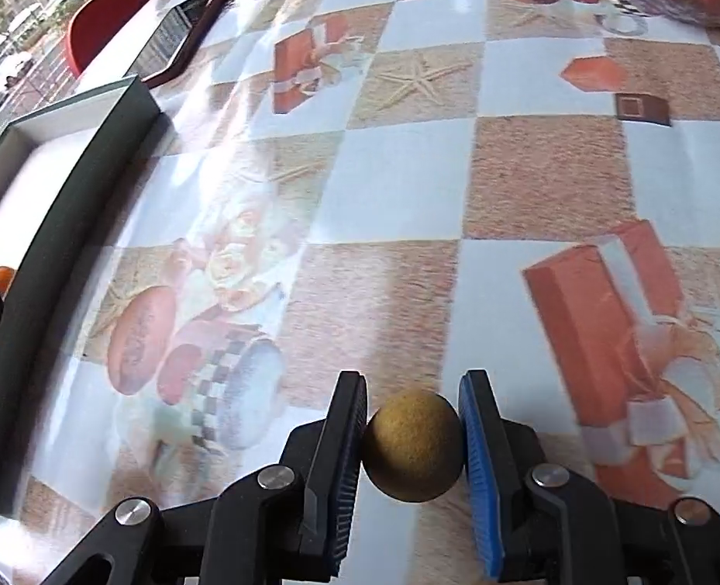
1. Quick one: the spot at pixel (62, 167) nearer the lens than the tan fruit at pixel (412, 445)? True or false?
false
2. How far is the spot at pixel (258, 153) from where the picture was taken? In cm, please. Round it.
~24 cm
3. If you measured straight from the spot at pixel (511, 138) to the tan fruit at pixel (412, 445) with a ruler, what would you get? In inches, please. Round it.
~5 in
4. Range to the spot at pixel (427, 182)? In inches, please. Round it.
~7 in
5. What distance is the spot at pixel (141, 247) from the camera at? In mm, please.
~233 mm
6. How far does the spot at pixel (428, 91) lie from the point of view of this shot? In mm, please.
~216 mm
